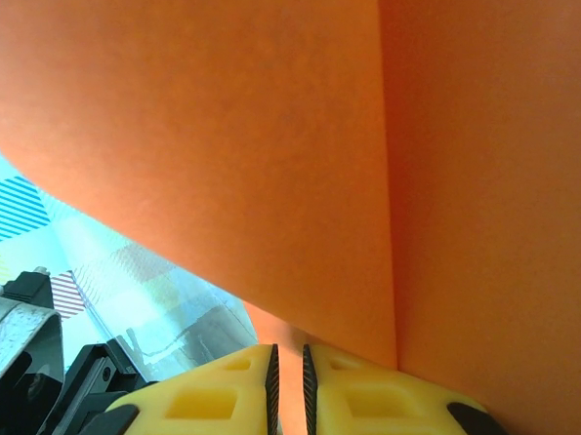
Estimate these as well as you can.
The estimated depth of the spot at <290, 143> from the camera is 6.2 cm.
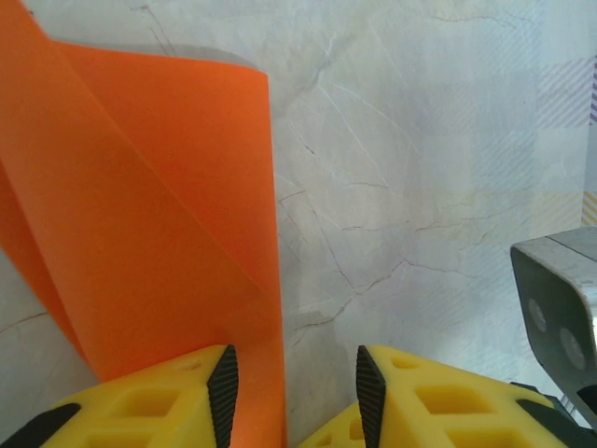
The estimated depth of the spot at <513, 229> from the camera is 26.9 cm.
